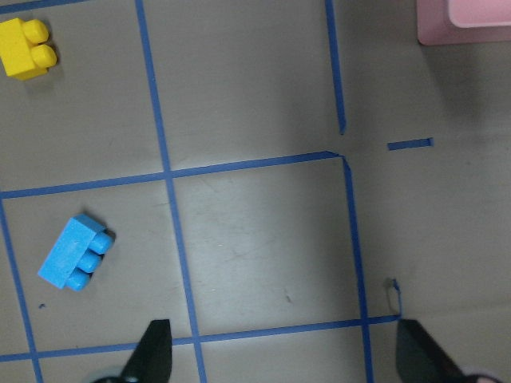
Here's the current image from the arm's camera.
Question: Report the longest visible dimension of the blue block @ [73, 258].
[A] 180 millimetres [B] 99 millimetres
Answer: [B]

Question: Set the gripper width for the blue block @ [73, 258]: how wide is it?
[A] 61 millimetres [B] 94 millimetres
Answer: [A]

